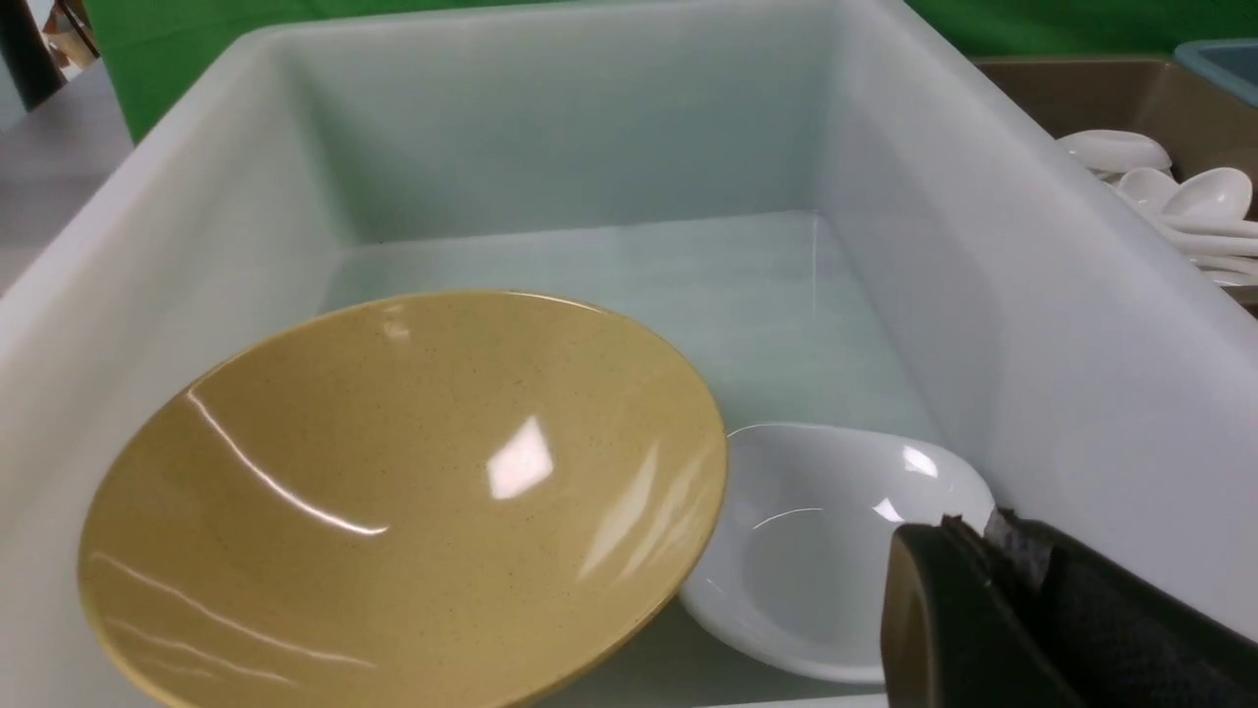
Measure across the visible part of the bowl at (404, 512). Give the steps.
Real span ≈ 21.8 cm
Opposite edges: (93, 499), (720, 499)
Apparent span = 720 - 93 = 627 px
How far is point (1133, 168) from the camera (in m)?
0.567
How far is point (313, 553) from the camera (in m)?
0.366
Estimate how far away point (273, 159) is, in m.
0.532
